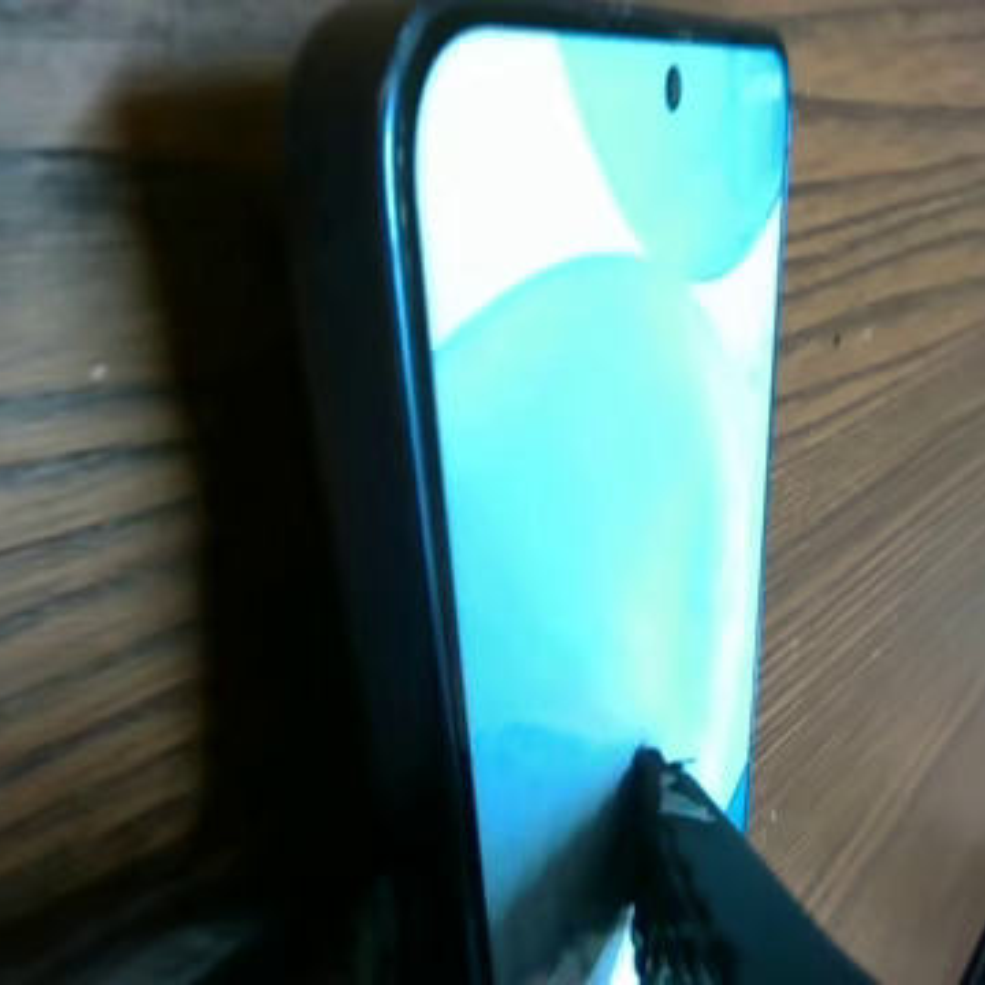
> From fingertips to the phone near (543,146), what's the distance? A rough figure will do. Tell me briefly.
0.07m, roughly.
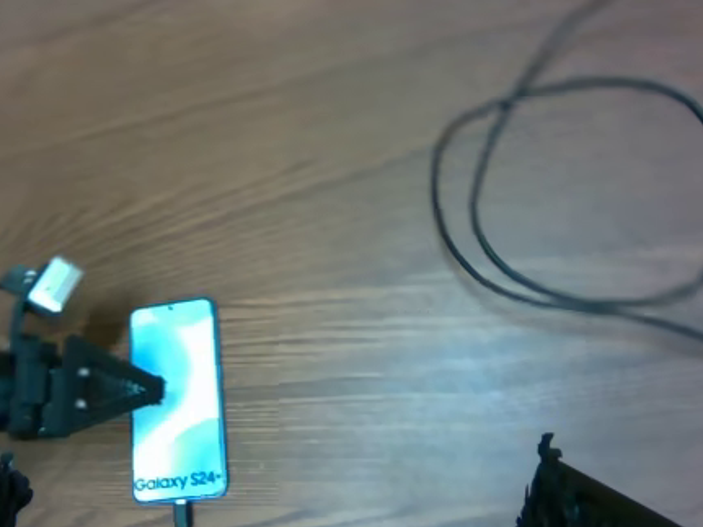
> From fingertips to the phone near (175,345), what's the distance? A rough figure will do. Tell me briefly.
0.36m, roughly.
